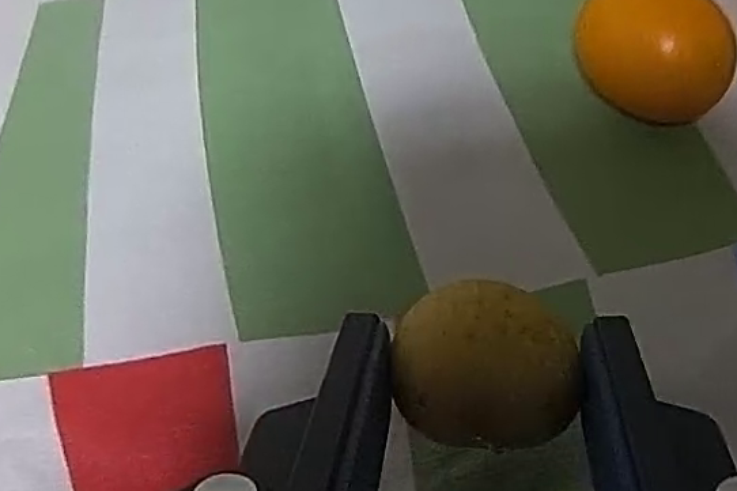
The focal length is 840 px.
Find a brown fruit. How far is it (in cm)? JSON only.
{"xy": [484, 362], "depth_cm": 10.6}
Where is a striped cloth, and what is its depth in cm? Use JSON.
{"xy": [167, 157], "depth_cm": 17.8}
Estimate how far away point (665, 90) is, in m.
0.18
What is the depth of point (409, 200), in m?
0.17
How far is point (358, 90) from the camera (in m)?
0.19
